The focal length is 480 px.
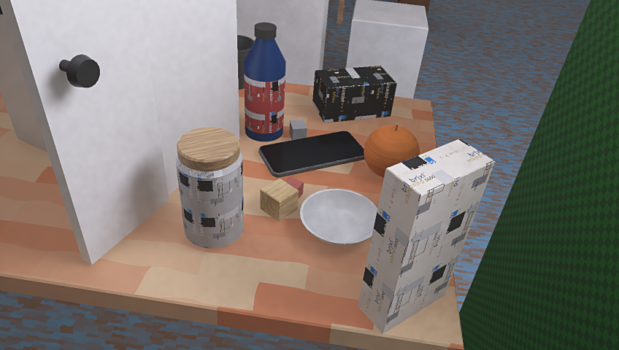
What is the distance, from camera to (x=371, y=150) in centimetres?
65.2

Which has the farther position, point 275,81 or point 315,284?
point 275,81

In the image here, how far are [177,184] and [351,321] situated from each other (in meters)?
0.29

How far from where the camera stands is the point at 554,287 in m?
0.74

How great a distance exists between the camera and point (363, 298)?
1.609 feet

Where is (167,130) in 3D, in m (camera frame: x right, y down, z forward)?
(-0.170, -0.054, 0.578)

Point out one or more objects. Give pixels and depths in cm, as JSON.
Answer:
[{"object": "bowl", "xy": [339, 216], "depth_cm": 60.8}, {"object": "phone", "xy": [311, 153], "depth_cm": 70.7}, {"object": "box", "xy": [421, 230], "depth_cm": 40.4}, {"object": "bottle", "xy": [264, 86], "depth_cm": 67.9}]

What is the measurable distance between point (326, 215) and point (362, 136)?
20.4 cm

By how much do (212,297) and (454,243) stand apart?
0.25 meters

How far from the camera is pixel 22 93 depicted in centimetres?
62.5

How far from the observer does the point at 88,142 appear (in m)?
0.46

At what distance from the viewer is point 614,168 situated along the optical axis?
61.9 centimetres

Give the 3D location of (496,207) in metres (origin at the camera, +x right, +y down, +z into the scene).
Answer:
(0.673, 0.117, 1.741)

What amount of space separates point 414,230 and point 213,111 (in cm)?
35.9

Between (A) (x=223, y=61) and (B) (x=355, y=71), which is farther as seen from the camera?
(B) (x=355, y=71)

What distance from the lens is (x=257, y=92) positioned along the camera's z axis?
68.7cm

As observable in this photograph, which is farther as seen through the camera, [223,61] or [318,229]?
[223,61]

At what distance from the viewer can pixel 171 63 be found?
544 millimetres
